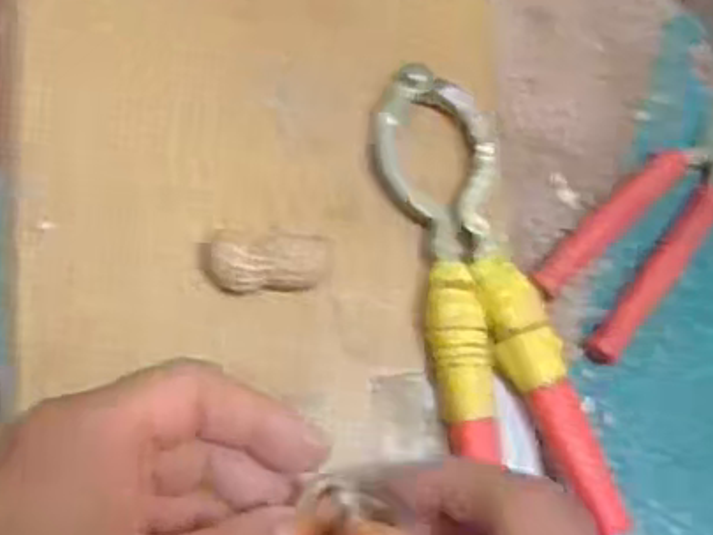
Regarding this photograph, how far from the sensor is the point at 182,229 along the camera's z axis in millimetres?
346

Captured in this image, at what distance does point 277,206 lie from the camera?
1.157 feet

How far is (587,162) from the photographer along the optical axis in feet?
1.247

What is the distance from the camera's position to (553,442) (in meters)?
0.332

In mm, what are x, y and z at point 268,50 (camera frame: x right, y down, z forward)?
(-30, -75, 363)

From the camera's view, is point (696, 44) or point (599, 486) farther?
point (696, 44)

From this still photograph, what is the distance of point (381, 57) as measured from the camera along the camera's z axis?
1.202 ft

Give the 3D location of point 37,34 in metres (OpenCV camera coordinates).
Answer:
(-0.105, -0.077, 0.342)

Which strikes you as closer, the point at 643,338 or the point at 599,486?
the point at 599,486

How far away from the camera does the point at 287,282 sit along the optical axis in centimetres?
33.4

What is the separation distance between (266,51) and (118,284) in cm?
9.5

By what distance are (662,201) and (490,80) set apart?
0.242 feet

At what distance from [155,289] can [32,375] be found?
1.89 inches

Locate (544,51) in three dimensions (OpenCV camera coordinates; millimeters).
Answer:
(67, -78, 390)

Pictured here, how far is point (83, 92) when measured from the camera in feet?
1.130

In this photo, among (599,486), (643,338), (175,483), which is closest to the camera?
(175,483)

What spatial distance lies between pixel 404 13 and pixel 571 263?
0.103 metres

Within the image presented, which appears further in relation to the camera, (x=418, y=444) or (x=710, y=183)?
(x=710, y=183)

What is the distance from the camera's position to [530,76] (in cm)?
38.6

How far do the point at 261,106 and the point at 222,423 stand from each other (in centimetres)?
12.0

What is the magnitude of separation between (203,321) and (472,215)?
94 millimetres

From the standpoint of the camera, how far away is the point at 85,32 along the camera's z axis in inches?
13.61

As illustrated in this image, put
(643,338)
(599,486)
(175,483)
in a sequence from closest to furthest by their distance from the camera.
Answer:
(175,483), (599,486), (643,338)
